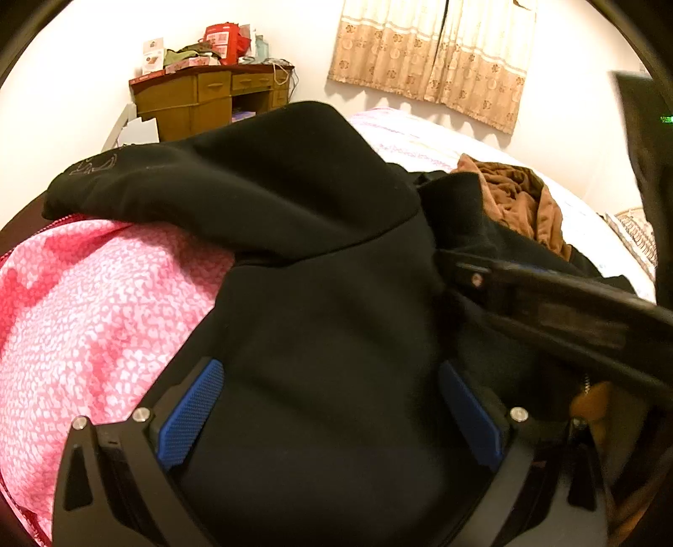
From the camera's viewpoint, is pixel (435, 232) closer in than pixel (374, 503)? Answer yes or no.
No
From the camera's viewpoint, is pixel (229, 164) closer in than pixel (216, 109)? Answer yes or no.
Yes
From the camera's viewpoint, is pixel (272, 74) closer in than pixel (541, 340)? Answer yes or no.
No
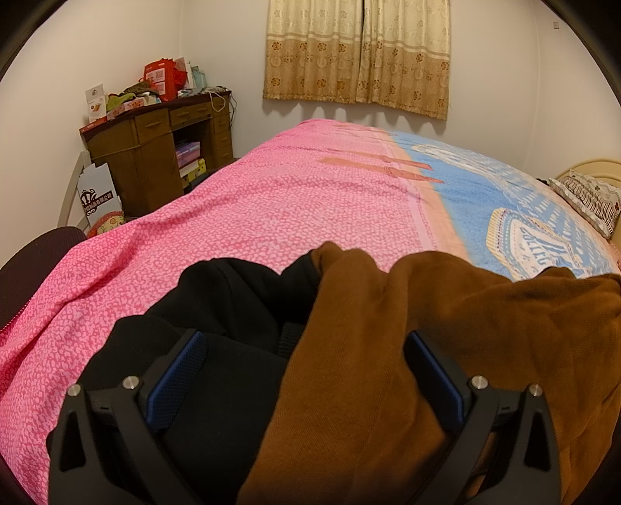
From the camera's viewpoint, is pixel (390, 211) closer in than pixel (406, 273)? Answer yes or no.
No
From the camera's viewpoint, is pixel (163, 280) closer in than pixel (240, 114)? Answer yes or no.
Yes
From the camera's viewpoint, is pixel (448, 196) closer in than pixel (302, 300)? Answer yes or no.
No
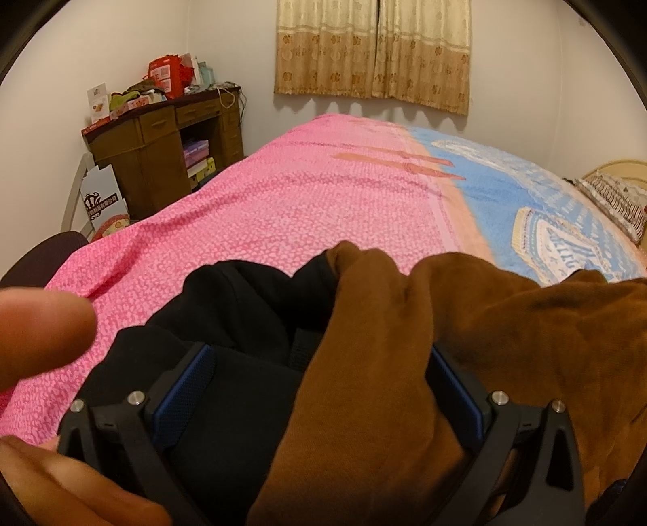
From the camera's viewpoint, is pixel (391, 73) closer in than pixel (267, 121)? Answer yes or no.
Yes
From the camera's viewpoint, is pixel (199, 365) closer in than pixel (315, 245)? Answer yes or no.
Yes
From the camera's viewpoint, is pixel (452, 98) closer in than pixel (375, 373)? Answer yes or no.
No
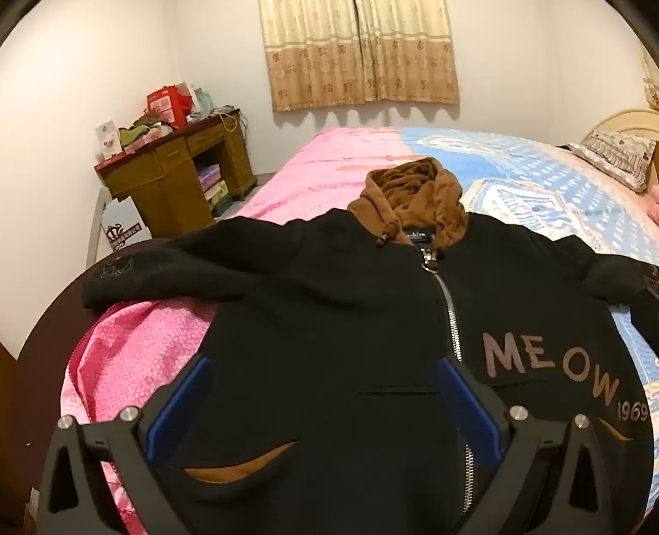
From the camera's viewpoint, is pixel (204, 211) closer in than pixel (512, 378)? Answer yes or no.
No
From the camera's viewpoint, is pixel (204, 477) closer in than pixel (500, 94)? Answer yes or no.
Yes
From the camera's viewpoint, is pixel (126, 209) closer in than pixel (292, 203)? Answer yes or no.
No
